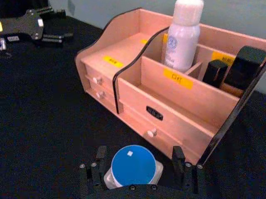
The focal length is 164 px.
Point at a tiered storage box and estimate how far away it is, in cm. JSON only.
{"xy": [137, 104], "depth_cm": 25.6}
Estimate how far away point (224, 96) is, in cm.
20.5
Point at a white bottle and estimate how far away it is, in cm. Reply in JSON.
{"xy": [183, 37], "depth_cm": 22.1}
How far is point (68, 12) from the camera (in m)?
0.77
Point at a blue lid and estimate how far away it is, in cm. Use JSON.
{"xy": [133, 166], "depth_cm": 19.3}
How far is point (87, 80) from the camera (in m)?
0.35
